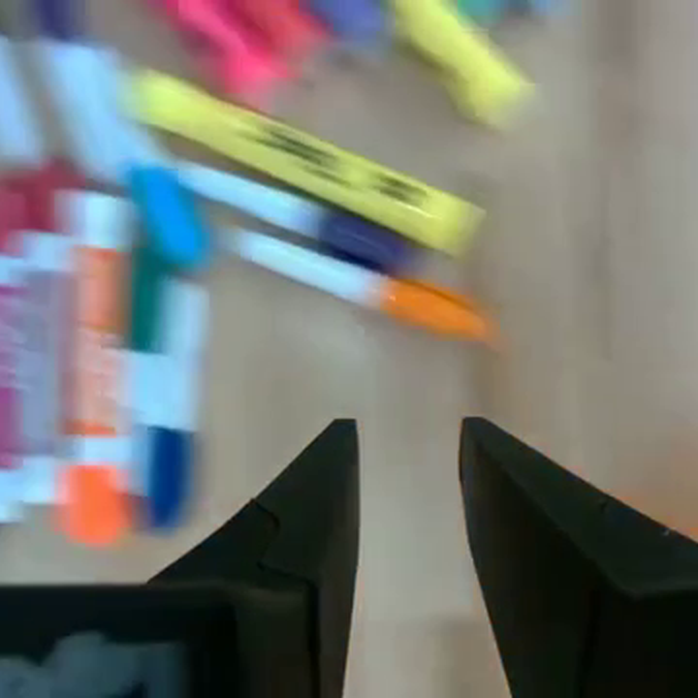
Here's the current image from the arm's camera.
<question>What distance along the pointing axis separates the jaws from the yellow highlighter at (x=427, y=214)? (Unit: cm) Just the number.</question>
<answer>11.2</answer>
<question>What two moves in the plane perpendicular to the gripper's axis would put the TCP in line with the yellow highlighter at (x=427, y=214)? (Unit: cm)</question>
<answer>1.0 right, then 2.4 up</answer>
